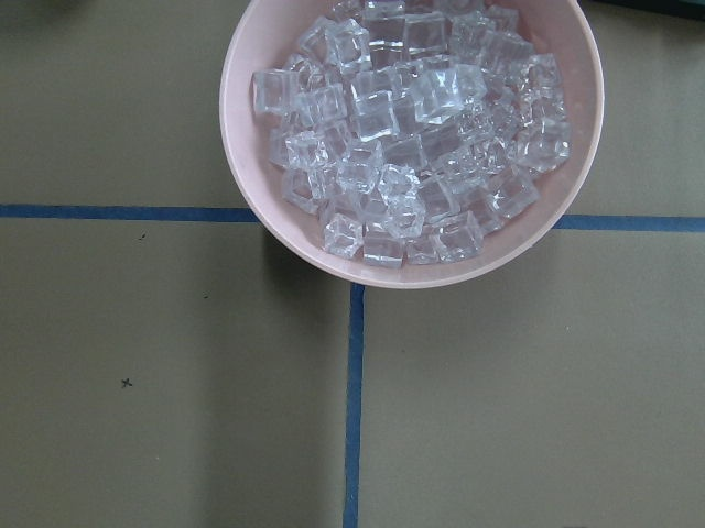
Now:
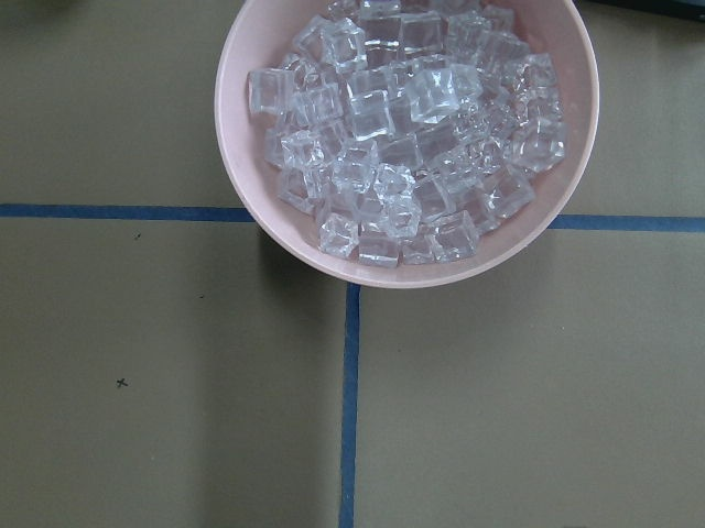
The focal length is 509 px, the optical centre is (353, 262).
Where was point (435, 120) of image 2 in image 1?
[439, 120]
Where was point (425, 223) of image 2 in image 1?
[430, 224]
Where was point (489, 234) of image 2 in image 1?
[493, 235]
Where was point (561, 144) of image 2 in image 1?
[565, 144]
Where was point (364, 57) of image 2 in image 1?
[368, 58]
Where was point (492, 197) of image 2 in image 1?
[497, 197]
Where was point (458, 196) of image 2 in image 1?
[463, 196]
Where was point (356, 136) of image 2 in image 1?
[360, 137]
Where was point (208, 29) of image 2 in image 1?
[212, 30]
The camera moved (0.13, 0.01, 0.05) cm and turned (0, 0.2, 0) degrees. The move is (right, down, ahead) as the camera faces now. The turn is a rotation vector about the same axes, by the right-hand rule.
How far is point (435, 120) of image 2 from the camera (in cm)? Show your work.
Same point in image 1: (439, 120)
Lens distortion: small
With the camera's turn undone = (439, 120) rotated by (0, -0.2, 0) degrees = (437, 120)
Disparity in x = 437 - 435 = 2 px, too small to triangulate
Depth ~ 29.9 cm
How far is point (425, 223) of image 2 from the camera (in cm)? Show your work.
Same point in image 1: (430, 224)
Lens distortion: small
With the camera's turn undone = (430, 224) rotated by (0, -0.2, 0) degrees = (428, 224)
Disparity in x = 428 - 425 = 3 px, too small to triangulate
Depth ~ 30.6 cm
